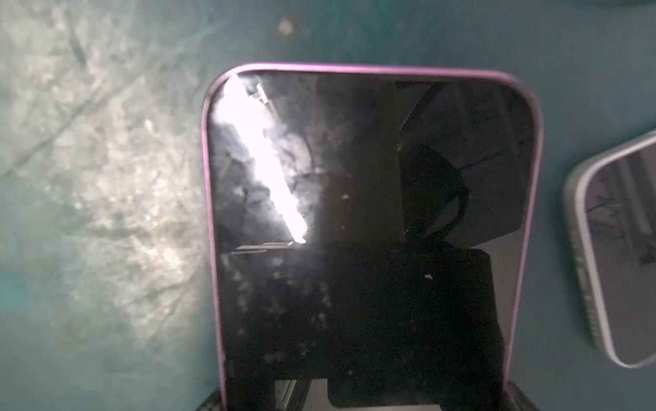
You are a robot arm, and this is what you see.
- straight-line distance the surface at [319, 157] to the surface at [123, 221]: 59 mm
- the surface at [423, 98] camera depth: 86 mm
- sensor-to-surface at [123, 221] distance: 99 mm
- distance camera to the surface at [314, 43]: 98 mm
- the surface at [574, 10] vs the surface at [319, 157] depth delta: 20 mm
